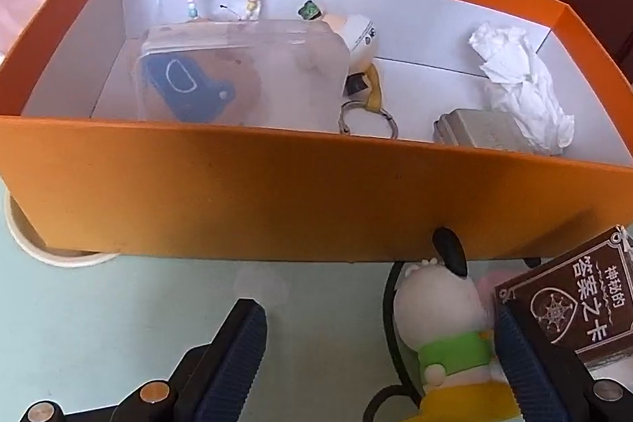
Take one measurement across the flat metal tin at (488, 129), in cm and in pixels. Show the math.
Physical size ≈ 4.2 cm
Endpoints: (434, 124), (522, 133)
Size in the image = √((522 - 434)² + (133 - 124)²) = 88 px
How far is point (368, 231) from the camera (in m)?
0.131
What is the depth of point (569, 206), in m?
0.136
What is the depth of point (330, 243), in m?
0.134
